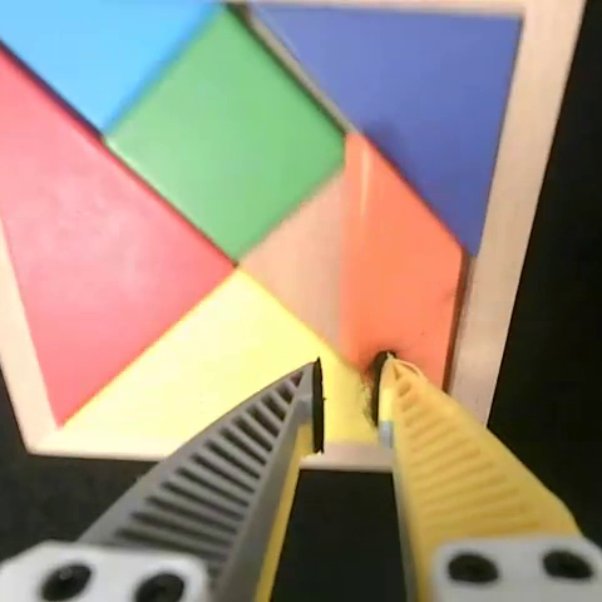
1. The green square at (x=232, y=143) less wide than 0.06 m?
Yep.
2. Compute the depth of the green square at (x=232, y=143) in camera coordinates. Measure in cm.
11 cm.
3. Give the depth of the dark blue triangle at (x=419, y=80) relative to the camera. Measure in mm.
107 mm.
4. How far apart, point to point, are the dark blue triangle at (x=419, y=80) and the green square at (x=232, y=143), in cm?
4 cm.
